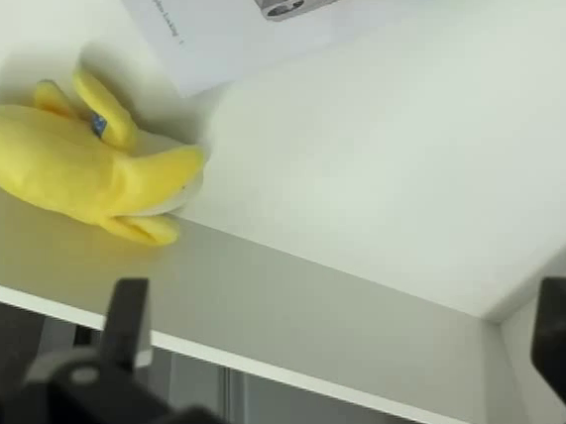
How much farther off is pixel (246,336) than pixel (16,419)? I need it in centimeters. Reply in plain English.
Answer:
Just about 31.1 cm.
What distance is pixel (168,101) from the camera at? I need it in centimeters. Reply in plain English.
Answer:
The depth is 40.6 cm.
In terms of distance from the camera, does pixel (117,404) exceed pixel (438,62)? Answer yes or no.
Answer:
no
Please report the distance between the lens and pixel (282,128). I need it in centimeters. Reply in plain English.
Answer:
Looks like 41.8 cm.
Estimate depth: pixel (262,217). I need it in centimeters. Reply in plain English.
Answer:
Around 46.4 cm.
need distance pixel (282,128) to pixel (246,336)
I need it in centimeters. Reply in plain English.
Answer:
Somewhere around 12.1 cm.
